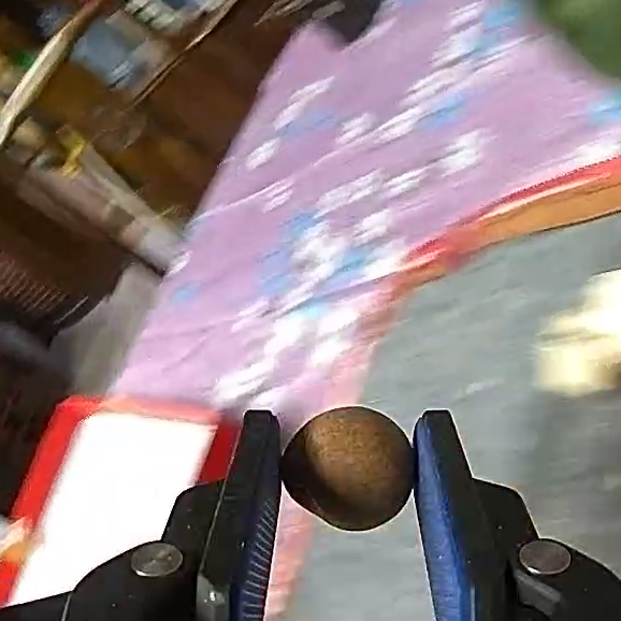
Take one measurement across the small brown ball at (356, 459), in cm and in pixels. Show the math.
Physical size ≈ 2.2 cm
Edge pixels: (318, 517), (386, 415)
Apparent size = √((386 - 318)² + (517 - 415)²) = 123 px
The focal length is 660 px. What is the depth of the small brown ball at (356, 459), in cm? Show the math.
Distance from the camera = focal length · physical size / apparent size = 660 · 2.2 / 123 = 11.8 cm
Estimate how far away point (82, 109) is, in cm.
114.5
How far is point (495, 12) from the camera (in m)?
0.377
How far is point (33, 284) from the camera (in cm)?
400.7
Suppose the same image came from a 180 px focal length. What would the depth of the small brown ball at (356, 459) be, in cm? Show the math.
Distance from the camera = focal length · physical size / apparent size = 180 · 2.2 / 123 = 3.2 cm
